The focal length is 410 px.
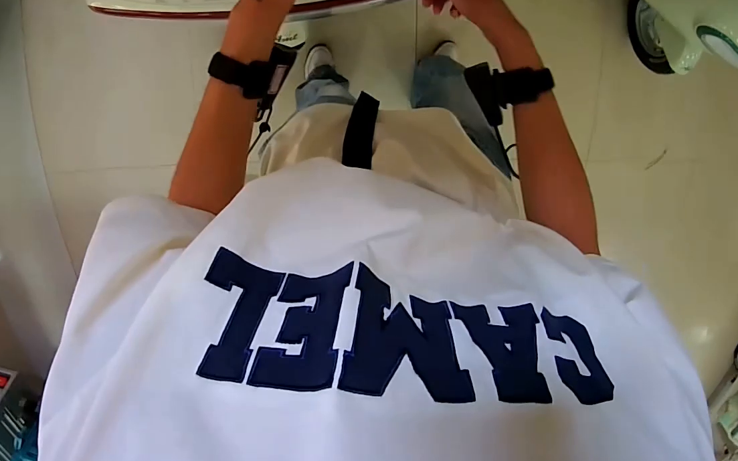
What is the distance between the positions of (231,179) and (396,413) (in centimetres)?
27.3

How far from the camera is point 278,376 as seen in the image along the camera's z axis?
202 mm

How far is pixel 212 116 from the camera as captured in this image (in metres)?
0.35

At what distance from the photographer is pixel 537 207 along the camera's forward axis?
0.42 metres

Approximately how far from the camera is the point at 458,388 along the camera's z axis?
0.670ft

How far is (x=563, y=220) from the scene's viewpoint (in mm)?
407

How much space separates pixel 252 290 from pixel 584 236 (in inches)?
13.38

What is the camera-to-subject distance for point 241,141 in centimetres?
37.2

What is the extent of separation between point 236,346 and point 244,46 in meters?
0.25

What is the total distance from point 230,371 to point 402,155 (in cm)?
28.0

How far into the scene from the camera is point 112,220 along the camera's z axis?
1.065 ft

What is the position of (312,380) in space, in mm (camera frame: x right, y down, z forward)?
(-28, 76, 196)

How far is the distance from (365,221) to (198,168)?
6.93 inches

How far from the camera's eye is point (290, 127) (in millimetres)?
485

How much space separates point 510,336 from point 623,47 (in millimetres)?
1766

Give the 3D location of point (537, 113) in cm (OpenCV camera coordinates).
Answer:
(17.8, -11.8, 39.2)

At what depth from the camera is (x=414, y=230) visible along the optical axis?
0.971 ft

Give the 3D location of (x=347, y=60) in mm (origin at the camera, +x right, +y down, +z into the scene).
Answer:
(-75, -621, 1415)
